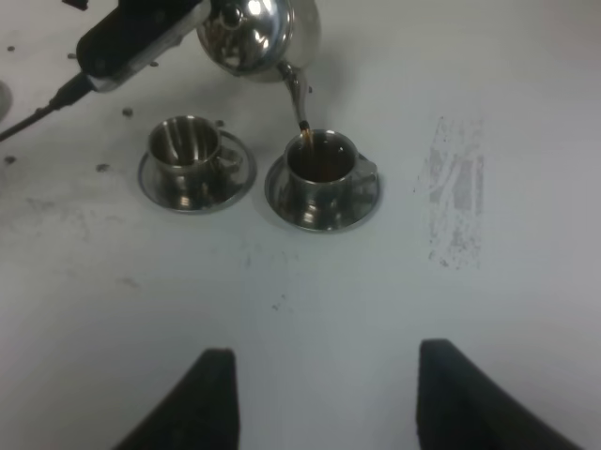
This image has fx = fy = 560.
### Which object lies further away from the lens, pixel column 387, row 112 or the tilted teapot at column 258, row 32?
Pixel column 387, row 112.

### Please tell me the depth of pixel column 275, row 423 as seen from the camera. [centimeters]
Approx. 35.0 cm.

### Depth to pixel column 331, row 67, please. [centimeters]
Approx. 56.9 cm.

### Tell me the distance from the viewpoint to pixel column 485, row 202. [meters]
Approx. 0.461 m.

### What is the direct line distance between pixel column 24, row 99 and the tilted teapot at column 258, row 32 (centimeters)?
Approx. 28.3 cm.

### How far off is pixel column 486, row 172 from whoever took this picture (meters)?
Approx. 0.481 m.

